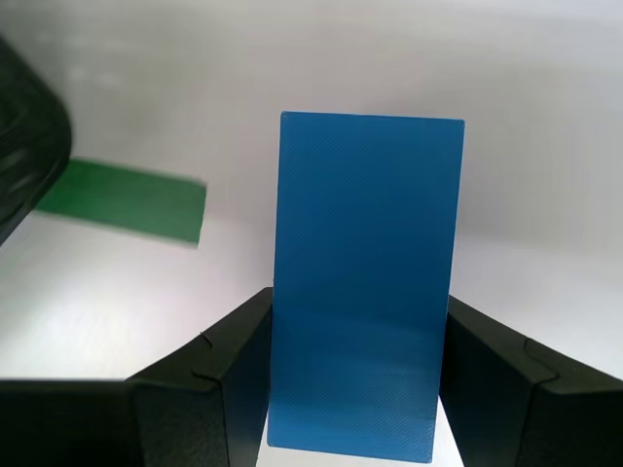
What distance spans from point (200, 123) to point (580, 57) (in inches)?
5.07

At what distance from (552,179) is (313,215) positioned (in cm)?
9.0

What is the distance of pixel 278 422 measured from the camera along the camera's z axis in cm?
9.1

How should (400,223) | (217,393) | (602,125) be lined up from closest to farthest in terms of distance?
1. (217,393)
2. (400,223)
3. (602,125)

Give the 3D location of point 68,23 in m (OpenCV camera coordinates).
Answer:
(-0.091, -0.078, 0.137)

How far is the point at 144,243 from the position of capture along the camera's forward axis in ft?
0.47

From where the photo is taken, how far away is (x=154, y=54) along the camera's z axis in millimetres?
135

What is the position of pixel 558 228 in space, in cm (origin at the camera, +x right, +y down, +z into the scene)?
(8.1, -0.2, 12.6)

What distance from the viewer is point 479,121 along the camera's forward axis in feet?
0.41

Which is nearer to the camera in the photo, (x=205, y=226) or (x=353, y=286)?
(x=353, y=286)

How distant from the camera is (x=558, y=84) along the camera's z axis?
0.12 metres

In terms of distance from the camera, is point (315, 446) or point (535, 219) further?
point (535, 219)

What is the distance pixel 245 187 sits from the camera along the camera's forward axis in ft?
0.45

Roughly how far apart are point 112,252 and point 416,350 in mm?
121

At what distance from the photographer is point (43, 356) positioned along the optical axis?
156 mm

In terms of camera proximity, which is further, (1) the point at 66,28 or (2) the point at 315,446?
(1) the point at 66,28

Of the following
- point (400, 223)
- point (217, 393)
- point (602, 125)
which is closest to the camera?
point (217, 393)

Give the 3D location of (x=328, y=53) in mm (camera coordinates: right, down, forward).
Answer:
(4, -62, 128)

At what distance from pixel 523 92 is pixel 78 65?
0.521 feet

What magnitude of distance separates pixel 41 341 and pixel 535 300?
194 mm

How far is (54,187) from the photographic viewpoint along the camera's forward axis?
146 millimetres

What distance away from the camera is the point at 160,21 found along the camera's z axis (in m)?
0.13

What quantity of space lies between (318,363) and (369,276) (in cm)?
2.4
